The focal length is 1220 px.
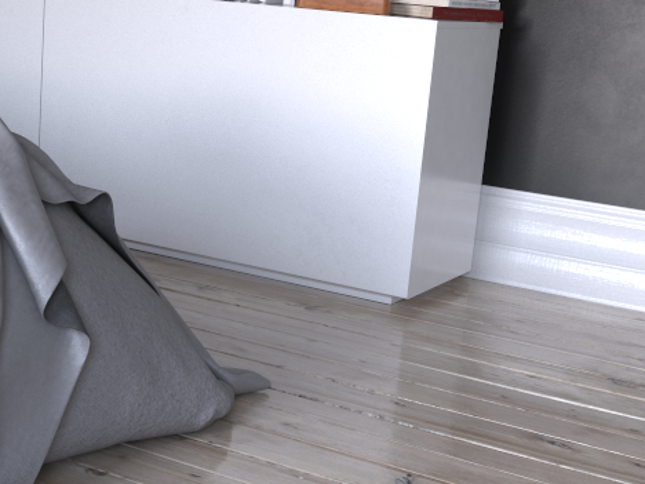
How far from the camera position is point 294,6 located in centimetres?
407

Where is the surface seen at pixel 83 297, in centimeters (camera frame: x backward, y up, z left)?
(-237, -11, 47)

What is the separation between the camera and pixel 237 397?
2880mm

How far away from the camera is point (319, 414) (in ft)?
9.27

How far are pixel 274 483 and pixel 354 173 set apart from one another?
1558 mm

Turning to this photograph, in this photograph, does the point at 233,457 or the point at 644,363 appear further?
the point at 644,363

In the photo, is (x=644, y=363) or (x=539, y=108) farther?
(x=539, y=108)

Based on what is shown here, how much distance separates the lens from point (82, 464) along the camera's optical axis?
241cm

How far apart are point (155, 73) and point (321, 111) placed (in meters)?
0.64

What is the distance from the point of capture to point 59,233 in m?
2.41

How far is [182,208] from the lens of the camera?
410cm

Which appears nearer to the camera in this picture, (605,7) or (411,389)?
(411,389)

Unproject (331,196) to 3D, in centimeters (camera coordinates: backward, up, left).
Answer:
(-384, 14, -3)

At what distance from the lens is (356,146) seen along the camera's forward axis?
149 inches

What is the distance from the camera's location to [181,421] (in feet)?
8.34

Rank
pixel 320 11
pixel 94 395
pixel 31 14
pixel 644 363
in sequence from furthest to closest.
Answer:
pixel 31 14 > pixel 320 11 > pixel 644 363 > pixel 94 395

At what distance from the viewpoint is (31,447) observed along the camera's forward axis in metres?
2.19

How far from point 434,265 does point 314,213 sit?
0.42 metres

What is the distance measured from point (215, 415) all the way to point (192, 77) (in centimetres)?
168

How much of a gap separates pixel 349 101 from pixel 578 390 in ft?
3.78

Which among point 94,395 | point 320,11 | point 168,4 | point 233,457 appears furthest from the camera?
point 168,4

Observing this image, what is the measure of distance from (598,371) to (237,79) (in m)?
1.46

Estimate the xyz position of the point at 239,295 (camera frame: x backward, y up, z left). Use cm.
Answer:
(-380, -17, 26)
